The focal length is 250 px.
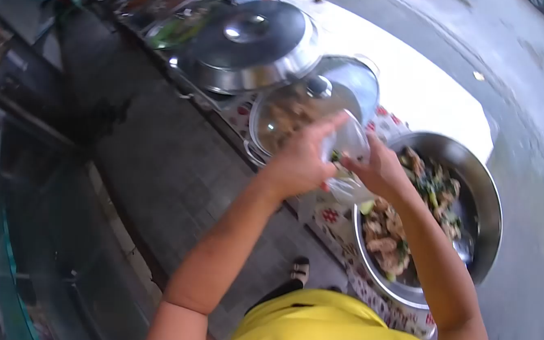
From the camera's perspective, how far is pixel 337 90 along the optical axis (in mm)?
532

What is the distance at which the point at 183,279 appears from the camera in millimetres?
276

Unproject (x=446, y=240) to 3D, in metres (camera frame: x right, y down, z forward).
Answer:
(0.227, 0.085, 0.257)

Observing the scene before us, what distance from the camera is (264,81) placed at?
0.621 metres

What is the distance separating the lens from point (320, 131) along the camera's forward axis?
0.986ft

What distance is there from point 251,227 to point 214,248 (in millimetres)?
50

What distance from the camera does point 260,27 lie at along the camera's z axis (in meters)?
0.560

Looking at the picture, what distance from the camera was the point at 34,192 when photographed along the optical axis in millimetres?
1392

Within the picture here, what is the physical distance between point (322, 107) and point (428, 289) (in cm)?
41.7

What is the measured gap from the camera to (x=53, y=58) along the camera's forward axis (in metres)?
1.923

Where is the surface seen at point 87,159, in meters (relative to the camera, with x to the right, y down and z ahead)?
(-1.379, -0.105, 1.511)

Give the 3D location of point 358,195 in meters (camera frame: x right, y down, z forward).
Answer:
(0.176, 0.050, 0.486)

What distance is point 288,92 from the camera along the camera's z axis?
22.43 inches

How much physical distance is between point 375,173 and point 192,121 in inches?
61.95

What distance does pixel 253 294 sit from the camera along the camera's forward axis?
48.10 inches
